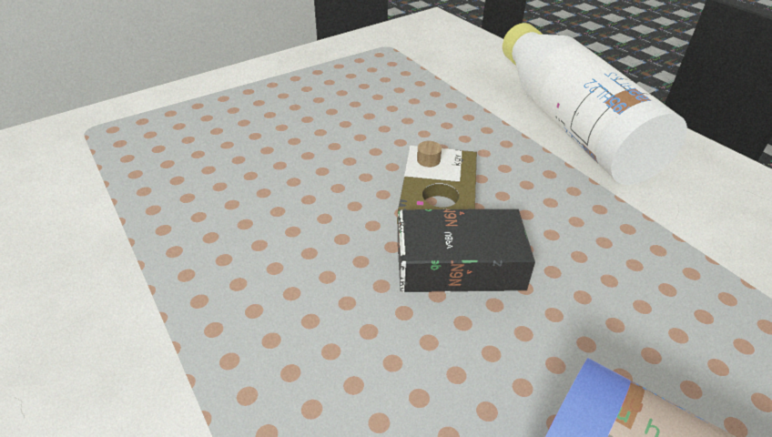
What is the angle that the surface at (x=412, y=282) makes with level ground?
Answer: 90°.
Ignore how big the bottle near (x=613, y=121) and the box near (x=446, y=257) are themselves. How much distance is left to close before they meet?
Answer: 7.5 cm.
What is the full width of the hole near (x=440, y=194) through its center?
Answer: 2.1 cm.
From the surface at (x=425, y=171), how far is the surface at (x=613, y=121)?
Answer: 11.3 cm.
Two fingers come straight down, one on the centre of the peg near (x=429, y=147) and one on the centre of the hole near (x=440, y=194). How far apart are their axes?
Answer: 3.4 cm.
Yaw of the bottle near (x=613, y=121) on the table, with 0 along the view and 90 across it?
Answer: 19°.
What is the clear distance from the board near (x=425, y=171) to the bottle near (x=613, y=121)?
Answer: 6.3 cm.
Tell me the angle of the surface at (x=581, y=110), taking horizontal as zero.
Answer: 69°.
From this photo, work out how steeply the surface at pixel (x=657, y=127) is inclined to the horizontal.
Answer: 90°.
